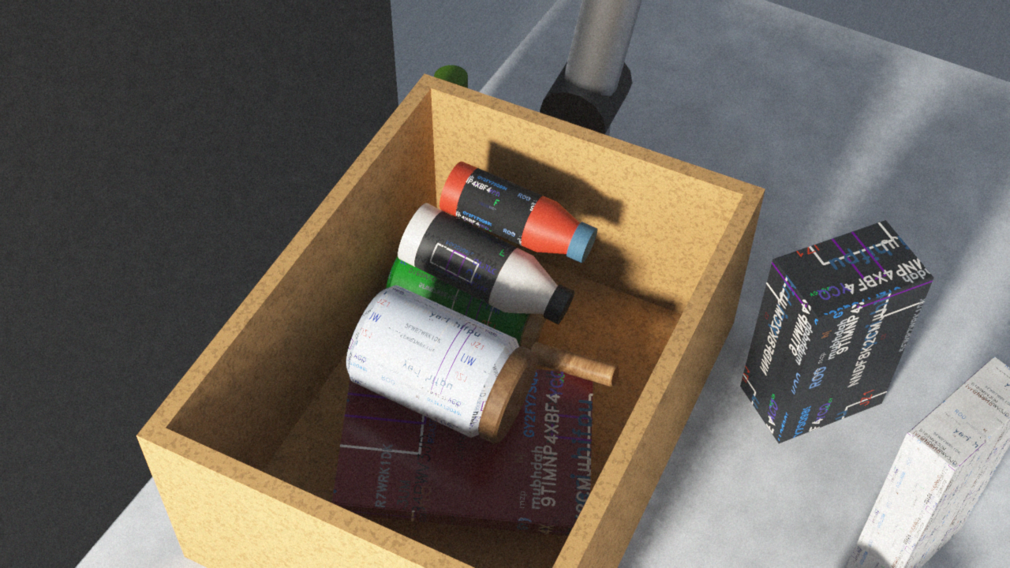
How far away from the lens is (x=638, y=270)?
3.648 ft

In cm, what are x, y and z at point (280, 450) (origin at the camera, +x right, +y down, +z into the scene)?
(-18.1, 13.5, 103.6)

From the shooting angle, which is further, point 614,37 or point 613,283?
point 613,283

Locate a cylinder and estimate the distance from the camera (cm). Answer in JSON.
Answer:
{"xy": [576, 364], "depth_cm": 100.2}

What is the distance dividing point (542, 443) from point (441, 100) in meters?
0.302

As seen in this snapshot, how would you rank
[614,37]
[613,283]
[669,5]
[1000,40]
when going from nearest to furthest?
[614,37] → [613,283] → [669,5] → [1000,40]

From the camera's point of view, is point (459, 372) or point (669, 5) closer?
point (459, 372)

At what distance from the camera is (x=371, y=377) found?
0.936 m

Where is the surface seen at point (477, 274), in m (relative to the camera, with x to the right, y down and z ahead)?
(-0.021, -0.008, 1.008)

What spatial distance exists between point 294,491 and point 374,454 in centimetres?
14.0

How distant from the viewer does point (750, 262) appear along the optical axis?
1170mm

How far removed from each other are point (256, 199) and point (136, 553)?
2.342 feet

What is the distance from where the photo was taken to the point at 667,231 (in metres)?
1.059

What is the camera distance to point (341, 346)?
1.083m

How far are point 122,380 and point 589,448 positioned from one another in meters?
0.740

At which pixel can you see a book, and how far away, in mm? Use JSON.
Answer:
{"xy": [467, 470], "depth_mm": 957}

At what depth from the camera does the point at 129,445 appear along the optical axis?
1.580 meters

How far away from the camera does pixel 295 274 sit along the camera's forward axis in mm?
952

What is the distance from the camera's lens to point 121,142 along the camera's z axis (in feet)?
4.372
